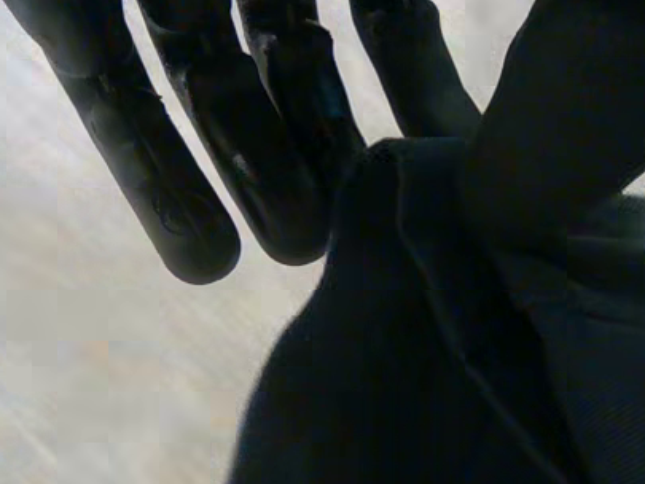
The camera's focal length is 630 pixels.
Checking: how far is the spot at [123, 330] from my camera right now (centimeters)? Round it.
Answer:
Roughly 76 centimeters.
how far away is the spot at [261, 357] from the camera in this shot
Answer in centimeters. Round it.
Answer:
It's 76 centimeters away.
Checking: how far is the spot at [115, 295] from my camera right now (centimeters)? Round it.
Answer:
Somewhere near 77 centimeters.
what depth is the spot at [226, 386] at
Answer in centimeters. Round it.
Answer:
That's 75 centimeters.
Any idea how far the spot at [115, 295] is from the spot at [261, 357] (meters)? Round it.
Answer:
0.19 meters or so.
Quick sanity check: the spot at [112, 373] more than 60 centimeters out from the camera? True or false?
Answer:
True.
